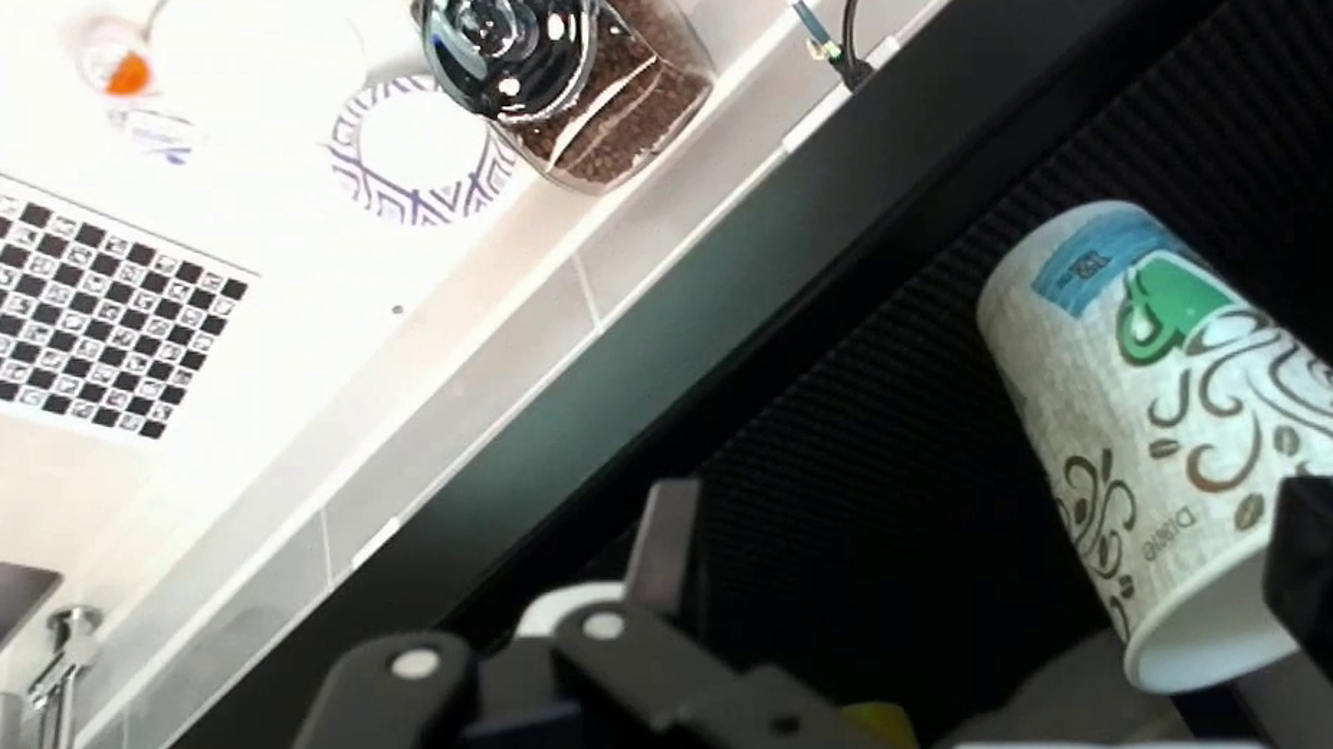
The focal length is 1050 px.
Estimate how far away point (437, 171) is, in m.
0.945
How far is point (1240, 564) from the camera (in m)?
0.222
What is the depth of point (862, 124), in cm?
29.1
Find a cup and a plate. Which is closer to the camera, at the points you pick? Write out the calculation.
Cup: at (1181, 404), depth: about 24.3 cm
Plate: at (420, 160), depth: about 93.2 cm
Depths: 24.3 < 93.2
Closer: cup
